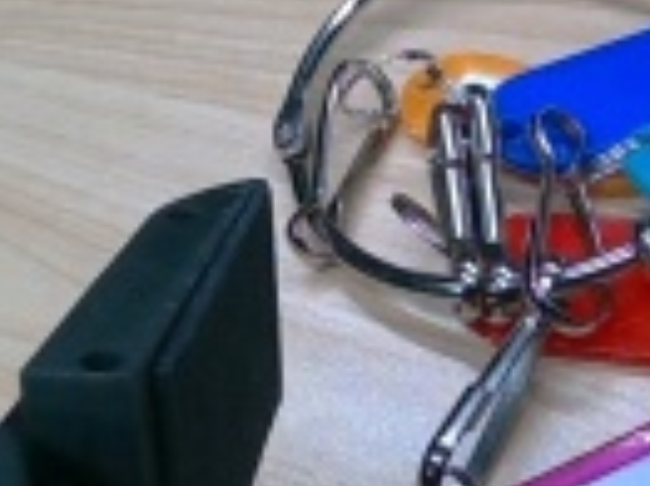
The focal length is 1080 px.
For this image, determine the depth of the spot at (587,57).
Roughly 6.8 in.

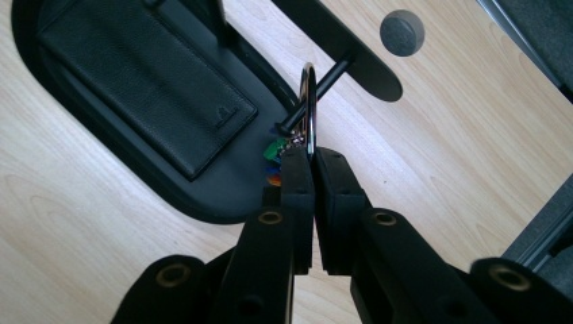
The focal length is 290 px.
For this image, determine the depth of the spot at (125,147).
Roughly 11.2 in.

